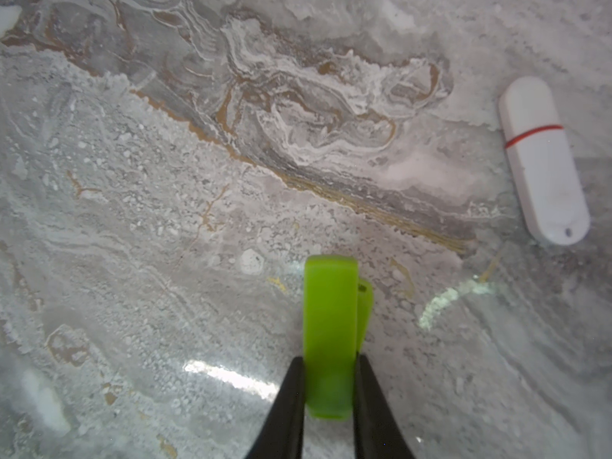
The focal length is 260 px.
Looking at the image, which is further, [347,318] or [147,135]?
[147,135]

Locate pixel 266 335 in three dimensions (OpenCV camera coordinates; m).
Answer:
(-0.016, 0.041, 0.110)

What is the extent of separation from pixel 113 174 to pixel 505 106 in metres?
0.169

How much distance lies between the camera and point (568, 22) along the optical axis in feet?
0.301

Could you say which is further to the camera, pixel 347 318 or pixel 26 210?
pixel 26 210

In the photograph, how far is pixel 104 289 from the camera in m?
0.126

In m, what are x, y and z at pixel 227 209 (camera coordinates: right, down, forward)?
(-0.034, -0.008, 0.116)

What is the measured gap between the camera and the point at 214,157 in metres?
0.118

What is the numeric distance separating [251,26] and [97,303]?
0.448 feet

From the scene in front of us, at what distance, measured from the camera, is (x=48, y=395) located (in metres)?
0.129

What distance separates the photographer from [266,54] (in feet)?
0.379

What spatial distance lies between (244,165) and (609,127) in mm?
145

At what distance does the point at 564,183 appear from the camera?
0.272 feet

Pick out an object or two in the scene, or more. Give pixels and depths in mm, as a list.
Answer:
- USB drive (329,317): 85 mm
- glossy white capsule-shaped drive (543,158): 85 mm

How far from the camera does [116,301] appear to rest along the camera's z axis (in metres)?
0.124

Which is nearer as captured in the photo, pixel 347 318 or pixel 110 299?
pixel 347 318

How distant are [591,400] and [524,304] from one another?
0.126 feet

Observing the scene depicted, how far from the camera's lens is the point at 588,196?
8.8cm
